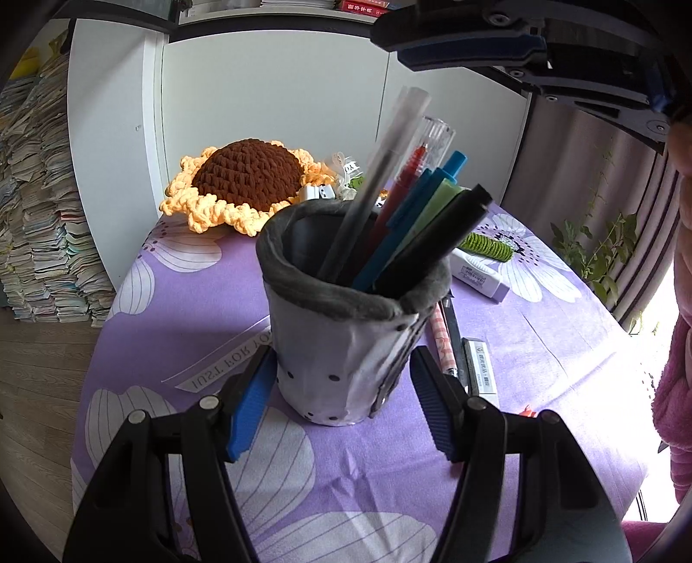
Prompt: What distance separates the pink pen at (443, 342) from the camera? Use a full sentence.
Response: The distance between the lens and the pink pen at (443, 342) is 0.178 m.

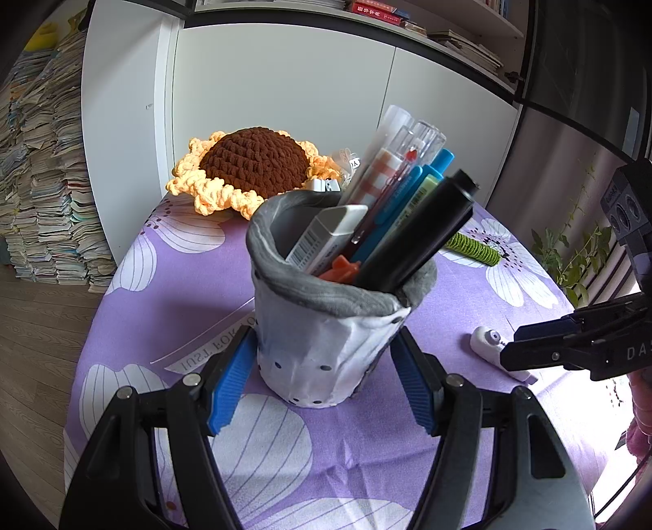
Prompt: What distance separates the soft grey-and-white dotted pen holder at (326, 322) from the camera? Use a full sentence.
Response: The distance between the lens and the soft grey-and-white dotted pen holder at (326, 322) is 0.069 m.

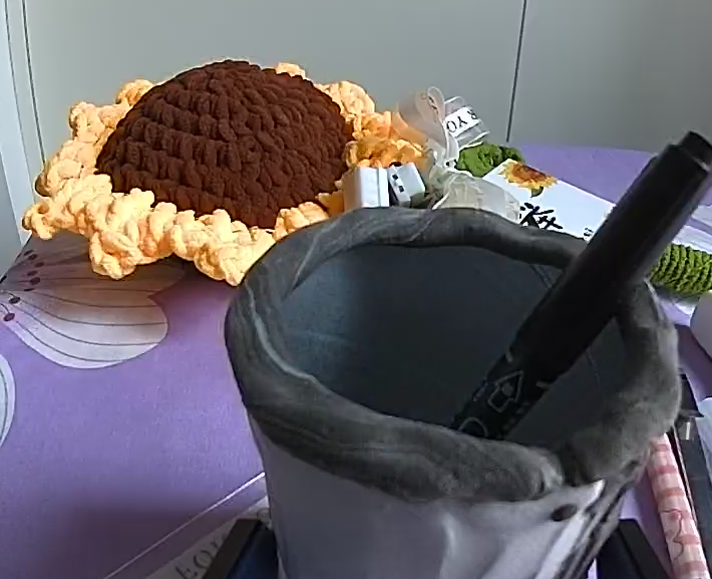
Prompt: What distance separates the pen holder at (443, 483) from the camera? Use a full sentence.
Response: The distance between the lens and the pen holder at (443, 483) is 0.065 m.

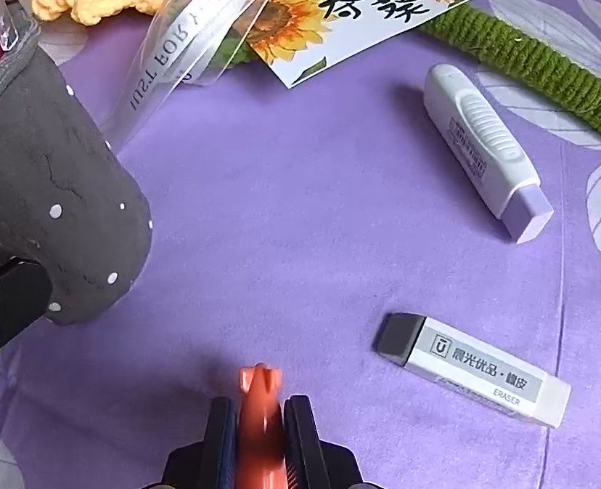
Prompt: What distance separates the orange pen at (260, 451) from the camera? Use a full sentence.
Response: The distance between the lens and the orange pen at (260, 451) is 0.109 m.

